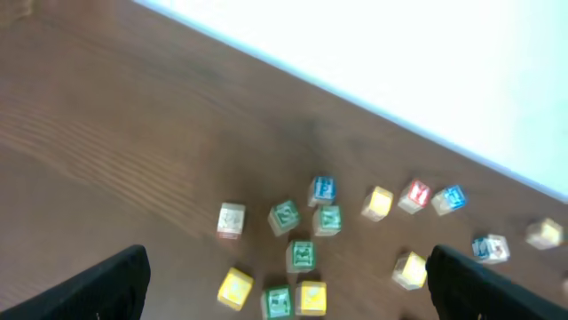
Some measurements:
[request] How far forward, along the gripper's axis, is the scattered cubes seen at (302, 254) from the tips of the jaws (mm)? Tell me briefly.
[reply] 203 millimetres from the fingertips.
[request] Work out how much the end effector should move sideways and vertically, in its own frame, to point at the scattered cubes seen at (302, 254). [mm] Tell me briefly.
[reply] Move 20 millimetres right and 194 millimetres down.
